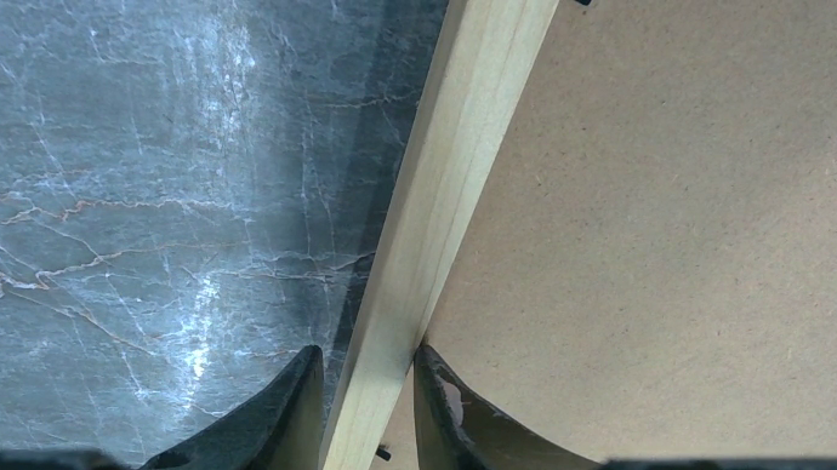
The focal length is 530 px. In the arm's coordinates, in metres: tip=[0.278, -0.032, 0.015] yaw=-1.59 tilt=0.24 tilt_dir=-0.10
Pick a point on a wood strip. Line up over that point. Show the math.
Wood strip: at (491, 33)
Where the gripper would land: (366, 357)
Error right in the image ≈ 0.024 m
Error up in the image ≈ 0.084 m
Image right, in the arm's axes = (cos(yaw), sin(yaw)) = (cos(-1.59), sin(-1.59)) = (-0.019, -1.000)
Image up, in the arm's axes = (-sin(yaw), cos(yaw)) = (1.000, -0.019)
Move = error right * image right + error up * image up = 0.024 * (-0.019, -1.000) + 0.084 * (1.000, -0.019) = (0.084, -0.026) m
Target = tip + move = (0.278, -0.032) + (0.084, -0.026) = (0.362, -0.058) m
Distance to move = sqrt(0.084^2 + (-0.026)^2) = 0.088 m
Lined up to begin with (within 0.02 m)? 0.088 >= 0.02, so no
